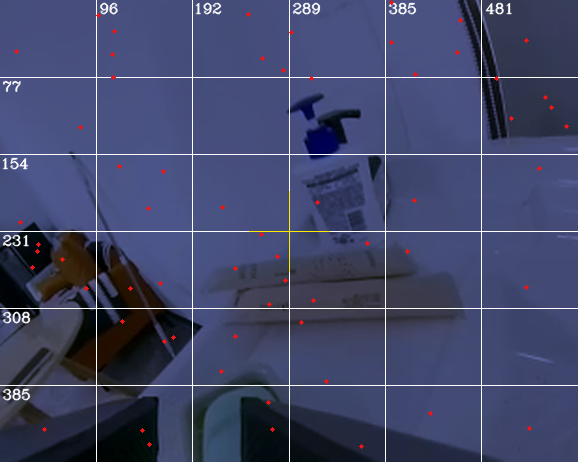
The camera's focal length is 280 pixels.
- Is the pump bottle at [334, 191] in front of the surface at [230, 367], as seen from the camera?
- No
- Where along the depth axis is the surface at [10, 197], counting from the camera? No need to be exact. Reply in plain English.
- About 87 inches.
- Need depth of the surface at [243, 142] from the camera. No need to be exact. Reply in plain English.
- Close to 20 inches.
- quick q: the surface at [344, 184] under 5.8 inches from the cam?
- No
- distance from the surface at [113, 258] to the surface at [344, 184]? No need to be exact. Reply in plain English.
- Estimated: 59 inches.
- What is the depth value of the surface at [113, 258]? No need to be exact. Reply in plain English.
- The surface at [113, 258] sits about 53 inches away.
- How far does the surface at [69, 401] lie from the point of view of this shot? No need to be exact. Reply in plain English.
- About 49 inches from the camera.
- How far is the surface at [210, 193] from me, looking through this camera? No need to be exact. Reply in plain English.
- 25 inches.
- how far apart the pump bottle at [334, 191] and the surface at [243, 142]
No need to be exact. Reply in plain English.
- roughly 11 inches
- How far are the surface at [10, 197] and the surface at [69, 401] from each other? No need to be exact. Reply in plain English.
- Approximately 101 inches.
